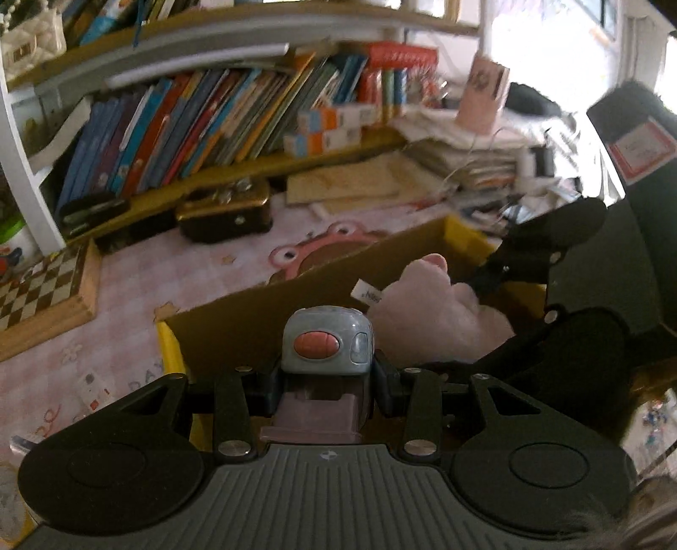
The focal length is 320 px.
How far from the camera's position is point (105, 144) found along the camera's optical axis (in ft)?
1.28

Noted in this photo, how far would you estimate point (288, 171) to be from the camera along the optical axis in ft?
1.78

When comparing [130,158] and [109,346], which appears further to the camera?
[130,158]

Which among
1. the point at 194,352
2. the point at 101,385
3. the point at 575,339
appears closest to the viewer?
the point at 575,339

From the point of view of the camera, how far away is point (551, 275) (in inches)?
4.86

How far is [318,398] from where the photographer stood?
4.31 inches

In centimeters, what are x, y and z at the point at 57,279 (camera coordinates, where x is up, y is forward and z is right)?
(0.2, 31.2, -36.3)

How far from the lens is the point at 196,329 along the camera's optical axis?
18.6cm

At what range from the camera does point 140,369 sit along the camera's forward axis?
276mm

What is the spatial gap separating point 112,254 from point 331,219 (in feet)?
1.16

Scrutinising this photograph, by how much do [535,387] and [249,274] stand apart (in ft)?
1.10

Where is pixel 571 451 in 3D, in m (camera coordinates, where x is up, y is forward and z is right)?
(-0.037, 0.046, 0.053)

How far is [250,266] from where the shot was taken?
388 millimetres

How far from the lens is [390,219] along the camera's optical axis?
454 millimetres

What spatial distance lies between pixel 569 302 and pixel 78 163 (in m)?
0.62

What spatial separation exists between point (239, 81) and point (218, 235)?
28.0 cm

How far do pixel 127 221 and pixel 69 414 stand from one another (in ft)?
1.04

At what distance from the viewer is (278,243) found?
42.0 cm

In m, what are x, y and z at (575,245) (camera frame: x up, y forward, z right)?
(0.018, 0.123, 0.126)

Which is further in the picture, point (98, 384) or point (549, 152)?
point (549, 152)

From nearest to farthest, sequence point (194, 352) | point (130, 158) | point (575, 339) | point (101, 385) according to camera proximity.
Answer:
point (575, 339) < point (194, 352) < point (101, 385) < point (130, 158)

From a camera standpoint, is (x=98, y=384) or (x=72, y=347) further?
(x=72, y=347)

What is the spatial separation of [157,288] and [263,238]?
0.525ft
